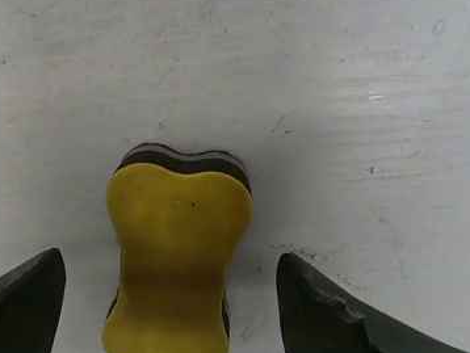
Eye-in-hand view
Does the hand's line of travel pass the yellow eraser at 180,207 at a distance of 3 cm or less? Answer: Yes
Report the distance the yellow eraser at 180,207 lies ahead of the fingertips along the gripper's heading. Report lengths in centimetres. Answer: 0.7 cm
